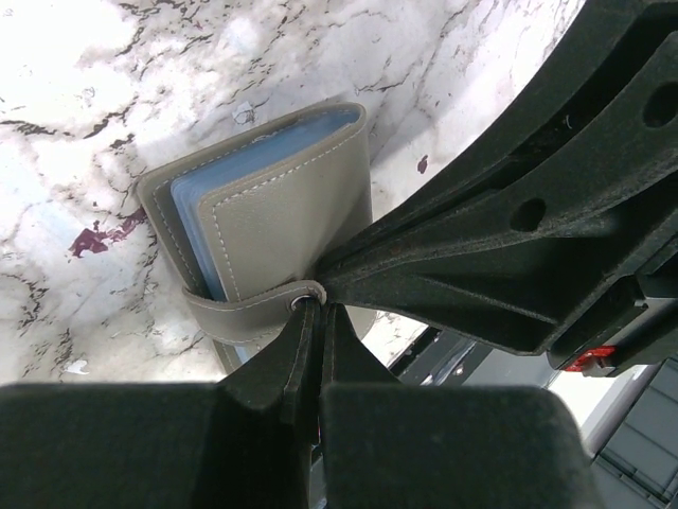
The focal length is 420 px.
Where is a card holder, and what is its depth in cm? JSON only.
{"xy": [246, 212], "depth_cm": 12.0}
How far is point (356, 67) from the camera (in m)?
0.15
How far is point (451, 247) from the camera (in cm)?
11.5
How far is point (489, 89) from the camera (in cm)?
21.8
